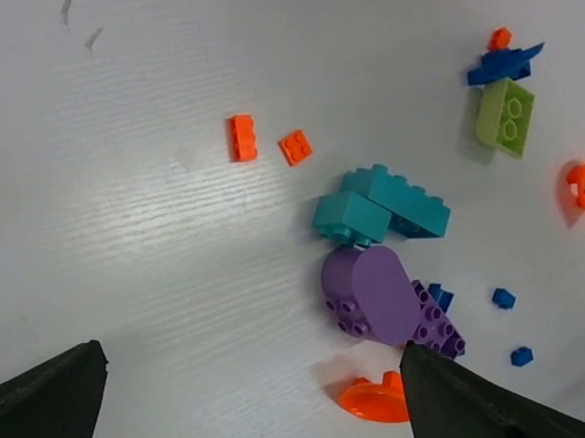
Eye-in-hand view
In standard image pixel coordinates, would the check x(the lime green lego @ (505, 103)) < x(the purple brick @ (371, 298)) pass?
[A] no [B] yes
A
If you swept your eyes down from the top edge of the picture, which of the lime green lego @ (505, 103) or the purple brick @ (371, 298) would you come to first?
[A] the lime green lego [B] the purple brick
A
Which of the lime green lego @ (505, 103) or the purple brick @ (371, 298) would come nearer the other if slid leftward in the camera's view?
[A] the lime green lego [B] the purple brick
A
